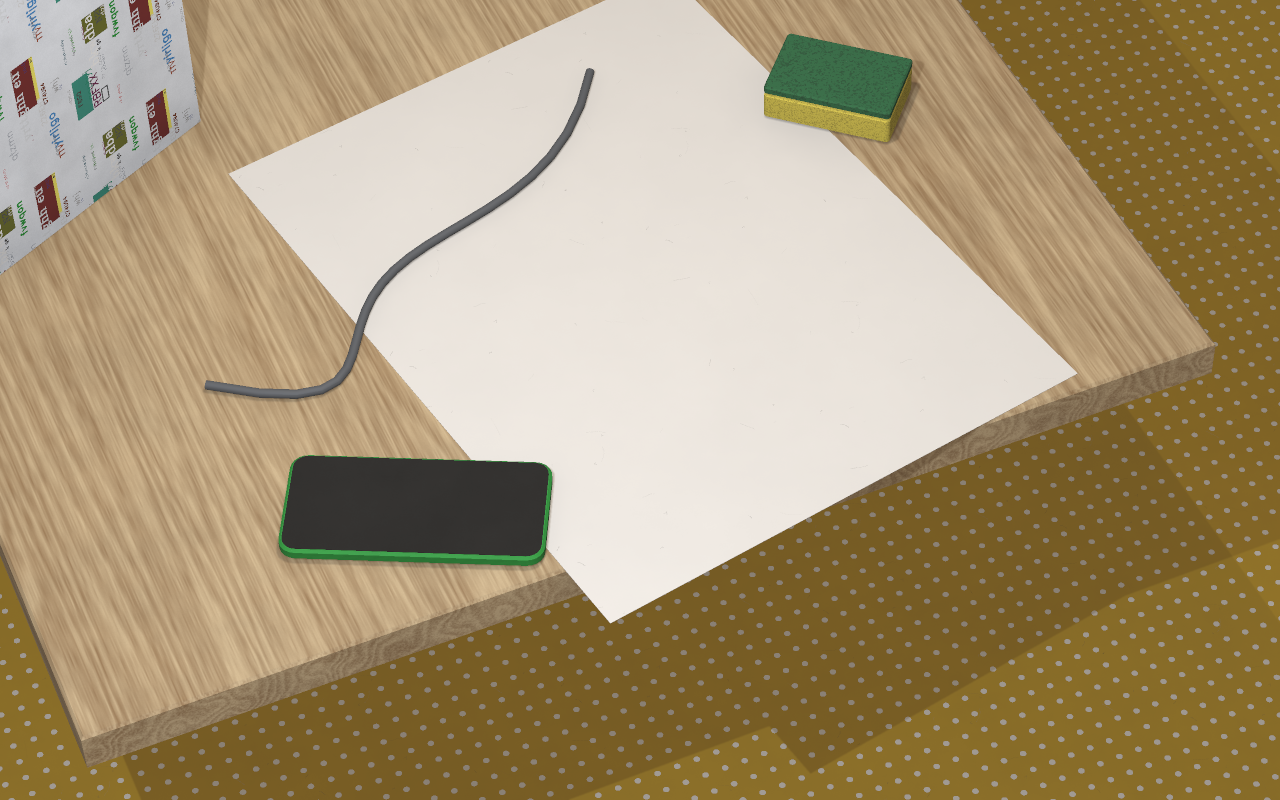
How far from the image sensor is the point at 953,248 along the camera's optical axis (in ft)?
7.52

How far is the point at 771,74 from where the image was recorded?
2.36 meters

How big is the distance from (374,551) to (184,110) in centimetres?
39.5

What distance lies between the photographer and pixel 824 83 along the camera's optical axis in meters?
2.36

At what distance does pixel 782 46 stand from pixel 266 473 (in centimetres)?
47.0

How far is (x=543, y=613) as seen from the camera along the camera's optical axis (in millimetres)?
2953

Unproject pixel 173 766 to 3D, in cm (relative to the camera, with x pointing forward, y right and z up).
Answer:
(285.8, -37.0, -29.0)

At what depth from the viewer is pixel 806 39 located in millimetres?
2384

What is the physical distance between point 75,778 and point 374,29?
737 mm

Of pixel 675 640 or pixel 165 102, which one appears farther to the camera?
pixel 675 640

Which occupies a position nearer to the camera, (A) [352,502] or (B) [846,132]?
(A) [352,502]

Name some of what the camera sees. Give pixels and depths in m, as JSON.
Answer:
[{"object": "phone", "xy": [416, 510], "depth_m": 2.144}]

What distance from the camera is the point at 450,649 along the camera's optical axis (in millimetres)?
2931

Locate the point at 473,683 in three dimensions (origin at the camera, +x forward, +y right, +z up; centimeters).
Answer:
(290.7, -13.4, -22.9)

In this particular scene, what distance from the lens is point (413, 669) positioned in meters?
2.92

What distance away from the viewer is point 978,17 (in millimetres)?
3425

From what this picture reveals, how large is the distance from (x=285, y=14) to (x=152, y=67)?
6.46 inches

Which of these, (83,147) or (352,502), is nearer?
(352,502)
